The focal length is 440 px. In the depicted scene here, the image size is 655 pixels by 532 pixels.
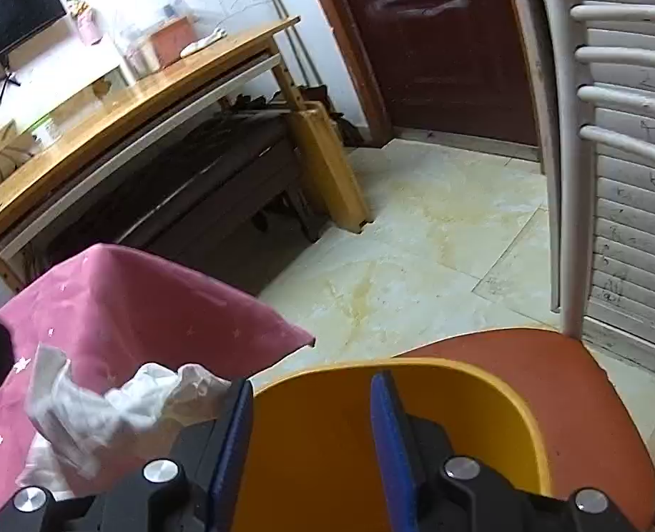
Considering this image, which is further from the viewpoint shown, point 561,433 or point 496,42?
point 496,42

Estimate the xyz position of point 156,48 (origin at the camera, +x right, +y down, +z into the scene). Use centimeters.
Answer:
(-61.2, -79.7, 136.4)

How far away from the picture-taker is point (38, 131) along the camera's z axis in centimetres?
118.3

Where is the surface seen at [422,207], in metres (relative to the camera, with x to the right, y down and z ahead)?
(0.336, -0.208, 1.510)

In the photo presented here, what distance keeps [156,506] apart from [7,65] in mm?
1731

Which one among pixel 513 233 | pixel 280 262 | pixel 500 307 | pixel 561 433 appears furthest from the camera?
pixel 280 262

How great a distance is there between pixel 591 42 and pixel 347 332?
93.2 cm

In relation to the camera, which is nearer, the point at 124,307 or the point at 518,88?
the point at 124,307

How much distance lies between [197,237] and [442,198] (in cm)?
84.5

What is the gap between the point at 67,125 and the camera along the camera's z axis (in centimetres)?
136.6

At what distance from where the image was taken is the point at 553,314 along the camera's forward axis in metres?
0.985

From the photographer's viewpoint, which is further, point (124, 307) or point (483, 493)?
point (124, 307)

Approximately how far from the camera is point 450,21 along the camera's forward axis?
132.6 centimetres

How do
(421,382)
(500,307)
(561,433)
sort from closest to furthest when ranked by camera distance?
(421,382) < (561,433) < (500,307)

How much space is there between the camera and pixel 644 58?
0.759 ft

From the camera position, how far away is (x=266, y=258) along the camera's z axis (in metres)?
1.598

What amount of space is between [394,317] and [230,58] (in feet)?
2.760

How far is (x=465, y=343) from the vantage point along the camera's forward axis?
1.730 feet

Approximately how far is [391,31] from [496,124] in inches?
21.73

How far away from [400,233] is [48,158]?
1.111 meters

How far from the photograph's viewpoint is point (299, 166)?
54.59 inches

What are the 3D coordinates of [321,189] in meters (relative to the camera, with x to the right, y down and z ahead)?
(-0.020, -0.260, 1.483)

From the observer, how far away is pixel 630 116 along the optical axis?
1.657ft
